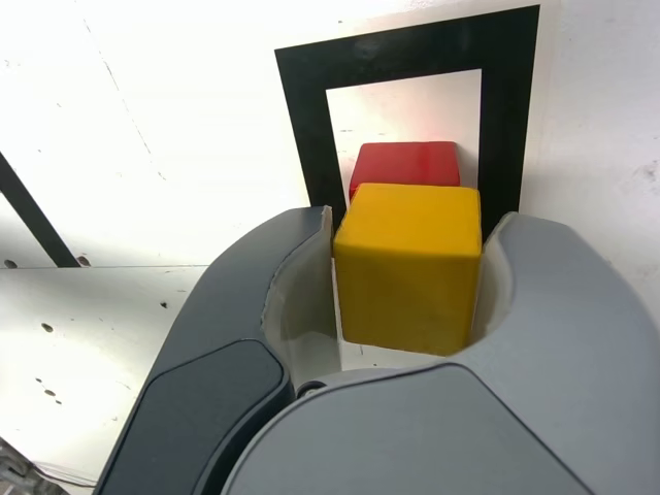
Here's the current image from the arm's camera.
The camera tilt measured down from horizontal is 51 deg.
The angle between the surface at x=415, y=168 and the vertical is 3 deg.
